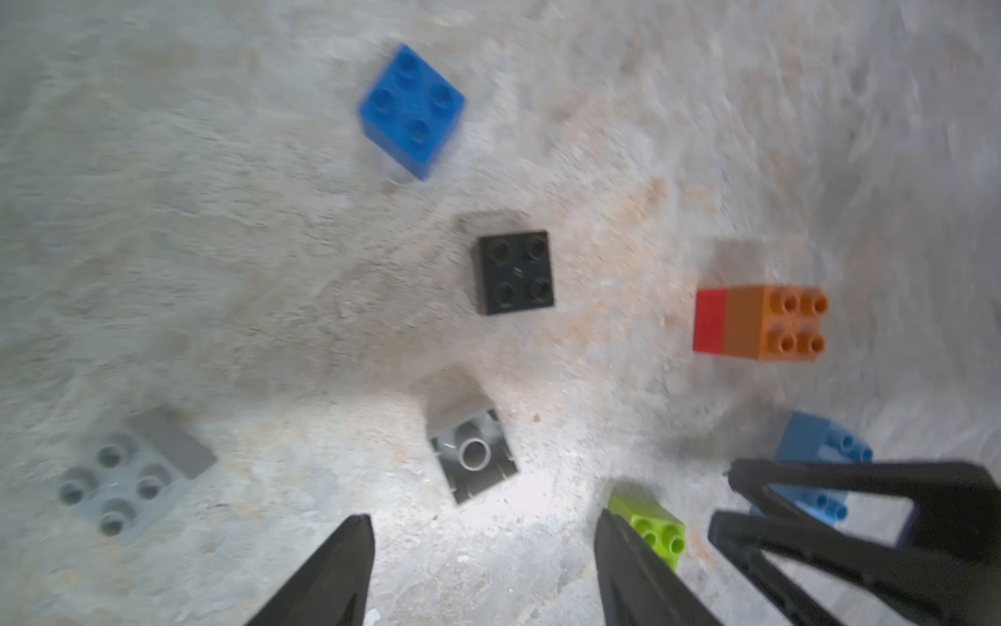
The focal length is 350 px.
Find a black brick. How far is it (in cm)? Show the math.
Location: (515, 273)
Edge pixels: (477, 276), (551, 269)
Apparent span = sqrt((551 - 477)^2 + (276 - 269)^2) = 74 px
Real span: about 3.1 cm
Distance from the camera = focal length * real span / apparent span = 350 * 3.1 / 74 = 14.7 cm
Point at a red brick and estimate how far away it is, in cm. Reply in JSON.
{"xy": [710, 323], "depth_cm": 17.3}
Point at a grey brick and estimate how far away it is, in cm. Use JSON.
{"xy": [130, 477], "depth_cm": 12.1}
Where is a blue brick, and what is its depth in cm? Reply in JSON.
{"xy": [412, 108], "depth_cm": 13.5}
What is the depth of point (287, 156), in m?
0.14
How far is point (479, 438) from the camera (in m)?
0.14
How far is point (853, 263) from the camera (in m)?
0.20
